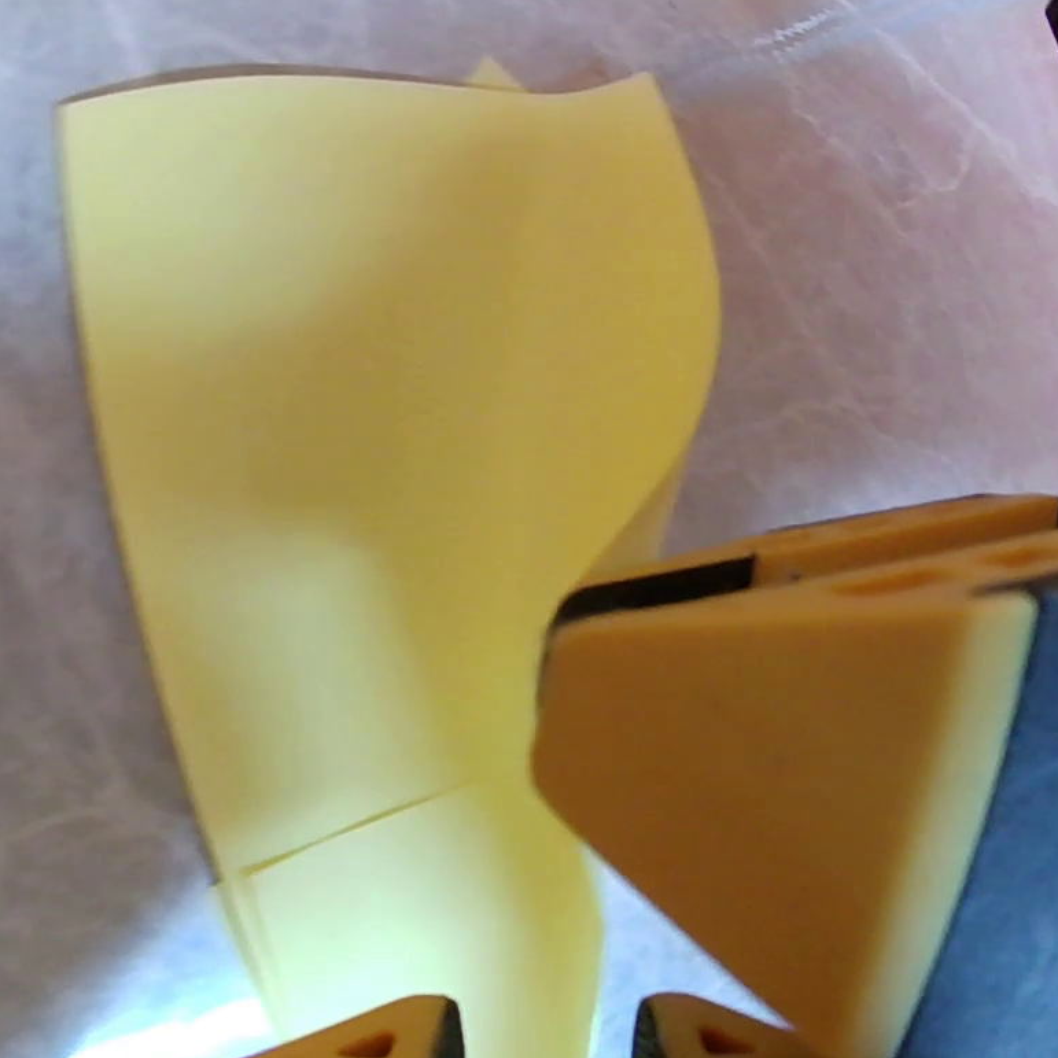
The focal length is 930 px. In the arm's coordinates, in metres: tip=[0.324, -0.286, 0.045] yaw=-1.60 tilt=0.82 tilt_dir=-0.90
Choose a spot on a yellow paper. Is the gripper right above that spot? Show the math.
Yellow paper: pixel (387, 441)
Spot straight below the gripper: (314, 899)
Offset right in the image ~ 0.011 m
Offset up in the image ~ 0.062 m
Image right, in the arm's axes = (cos(yaw), sin(yaw)) = (cos(-1.60), sin(-1.60)) = (-0.029, -1.000)
Image up, in the arm's axes = (-sin(yaw), cos(yaw)) = (1.000, -0.029)
Move = offset right * image right + offset up * image up = 0.011 * (-0.029, -1.000) + 0.062 * (1.000, -0.029) = (0.062, -0.013) m
New position = tip + move = (0.324, -0.286) + (0.062, -0.013) = (0.386, -0.299) m
Length of the move = sqrt(0.062**2 + (-0.013)**2) = 0.063 m
Lined up (within 0.02 m)? 0.063 >= 0.02, so no
